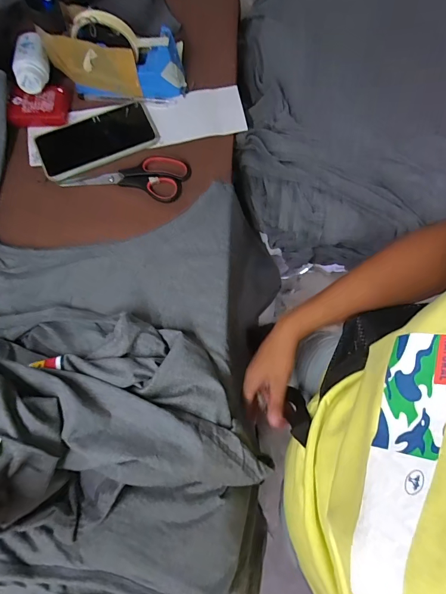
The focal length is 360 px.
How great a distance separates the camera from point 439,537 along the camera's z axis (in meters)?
0.156

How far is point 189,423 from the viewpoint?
15.36 inches

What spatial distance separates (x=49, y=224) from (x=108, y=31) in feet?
0.864

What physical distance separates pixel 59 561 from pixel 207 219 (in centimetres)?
42.8

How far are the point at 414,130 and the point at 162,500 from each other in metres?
0.650

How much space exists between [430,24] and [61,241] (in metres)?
0.748

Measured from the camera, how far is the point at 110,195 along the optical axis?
50.1 centimetres

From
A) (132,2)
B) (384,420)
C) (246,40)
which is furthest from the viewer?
(246,40)

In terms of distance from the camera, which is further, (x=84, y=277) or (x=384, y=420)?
(x=84, y=277)

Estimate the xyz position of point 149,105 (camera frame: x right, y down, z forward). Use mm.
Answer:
(-110, -289, 536)

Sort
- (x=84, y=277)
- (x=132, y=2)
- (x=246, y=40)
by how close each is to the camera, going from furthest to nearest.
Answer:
(x=246, y=40) > (x=132, y=2) > (x=84, y=277)

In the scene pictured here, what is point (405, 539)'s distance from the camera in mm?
165

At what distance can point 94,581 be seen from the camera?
0.367 metres

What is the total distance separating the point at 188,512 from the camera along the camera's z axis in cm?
39.1

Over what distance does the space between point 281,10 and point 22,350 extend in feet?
2.261

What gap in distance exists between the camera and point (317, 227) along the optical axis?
0.553 meters

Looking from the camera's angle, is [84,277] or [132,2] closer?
[84,277]

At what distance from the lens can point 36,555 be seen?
376mm

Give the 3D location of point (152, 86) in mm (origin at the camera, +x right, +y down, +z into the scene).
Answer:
(-102, -308, 519)

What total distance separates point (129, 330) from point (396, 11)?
2.384 feet

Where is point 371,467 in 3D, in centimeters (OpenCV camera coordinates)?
(8.6, 10.0, 20.7)

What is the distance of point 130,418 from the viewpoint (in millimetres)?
392

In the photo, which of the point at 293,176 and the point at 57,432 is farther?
the point at 293,176
